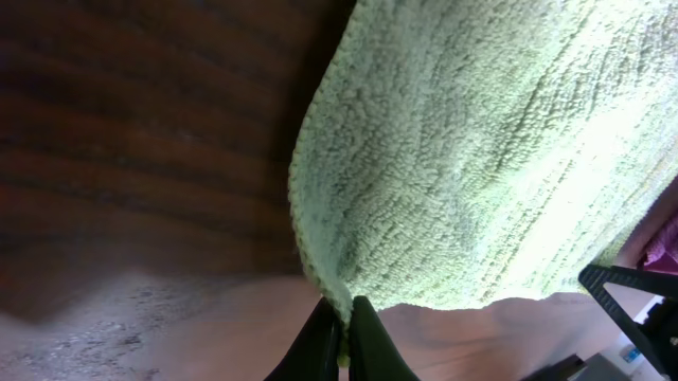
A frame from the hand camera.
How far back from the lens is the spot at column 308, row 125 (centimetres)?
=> 7.3 centimetres
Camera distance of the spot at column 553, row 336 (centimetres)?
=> 34.6 centimetres
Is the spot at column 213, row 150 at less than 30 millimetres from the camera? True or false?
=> false
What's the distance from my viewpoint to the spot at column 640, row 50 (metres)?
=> 0.121 metres
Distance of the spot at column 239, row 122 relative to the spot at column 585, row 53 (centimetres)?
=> 11.0 centimetres
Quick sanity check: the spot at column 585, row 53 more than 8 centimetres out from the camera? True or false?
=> true
